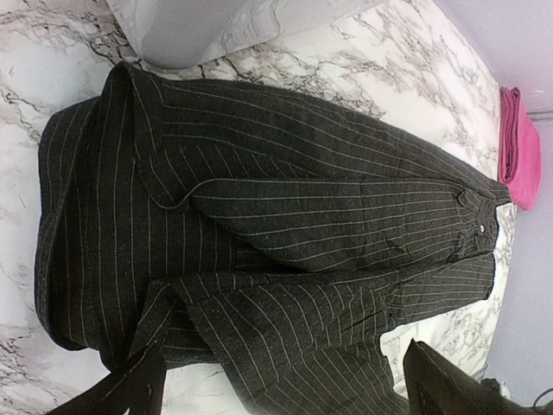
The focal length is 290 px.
> How far do you reckon the point at (514, 207) is from the point at (354, 189) (millimeters)? No need to be exact.
around 618 mm
> Tell me the distance from the viewpoint to the point at (164, 253). [millimeters] No need to be exact.
around 178 mm
> Which is further into the scene, the point at (84, 347) or the point at (514, 207)?
the point at (514, 207)
> How far is the point at (263, 382) from me, looking through this camera (millimeters)? No need to be exact.
around 179 mm
> Need to know the nearer one: the point at (487, 336) or the point at (354, 189).
the point at (354, 189)
> Depth estimate for the point at (181, 154), please. [millimeters] No need to be exact.
around 175 mm
